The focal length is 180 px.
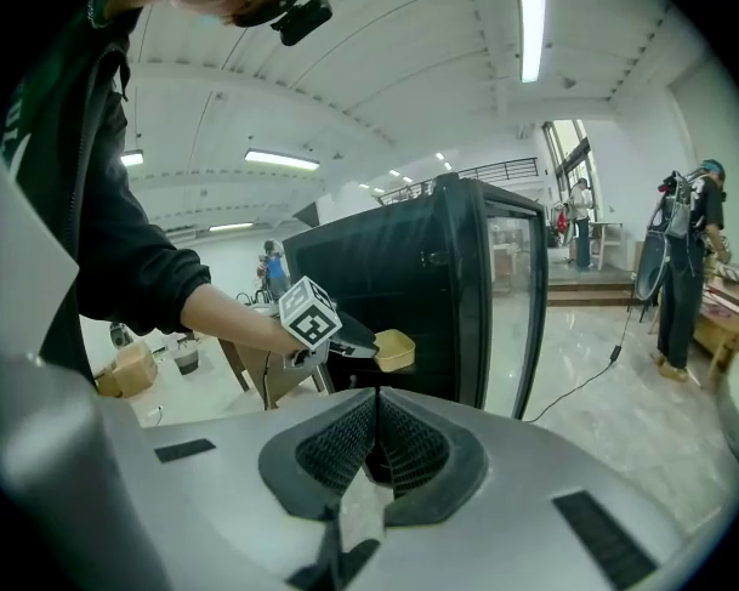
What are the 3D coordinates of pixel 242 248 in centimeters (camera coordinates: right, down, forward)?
(-368.4, -136.8, 467.4)

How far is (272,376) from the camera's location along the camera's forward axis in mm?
1077

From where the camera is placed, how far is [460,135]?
8.052 feet

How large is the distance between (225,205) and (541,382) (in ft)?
19.286

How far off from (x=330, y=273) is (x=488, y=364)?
15.39 inches

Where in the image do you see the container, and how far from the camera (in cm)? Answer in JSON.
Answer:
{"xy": [396, 350], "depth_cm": 50.2}

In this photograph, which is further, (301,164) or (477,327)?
(301,164)

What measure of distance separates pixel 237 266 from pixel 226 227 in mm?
1119

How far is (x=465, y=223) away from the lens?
205 mm

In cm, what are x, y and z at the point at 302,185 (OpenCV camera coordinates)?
(-147.0, -240.7, 357.0)

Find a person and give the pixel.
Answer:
(687, 268)

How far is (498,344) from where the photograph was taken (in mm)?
273

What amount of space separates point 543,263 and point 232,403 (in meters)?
2.335

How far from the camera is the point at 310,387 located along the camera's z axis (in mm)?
1467

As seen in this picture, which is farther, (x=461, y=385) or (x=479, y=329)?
(x=461, y=385)

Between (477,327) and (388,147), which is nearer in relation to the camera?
(477,327)

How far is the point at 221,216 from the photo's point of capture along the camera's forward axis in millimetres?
3711

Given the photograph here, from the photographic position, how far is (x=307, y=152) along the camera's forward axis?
256.3 centimetres

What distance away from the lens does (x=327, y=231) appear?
13.54 inches
